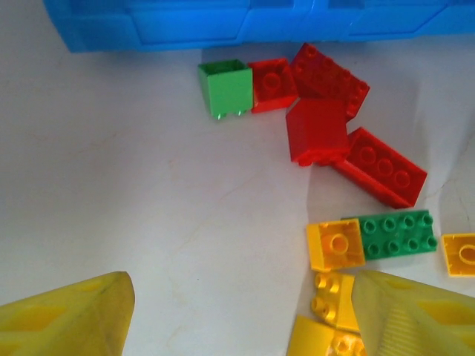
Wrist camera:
**Question:** Is it accurate to tell a viewer of this photo that the green brick @ (226, 79) sits on the left side of the red lego @ (387, 174)?
**Answer:** yes

**Question:** Which side of the green brick @ (226, 79) would I tap, left or right as seen in the image, to move it closer to the red lego @ (387, 174)?
**Answer:** left

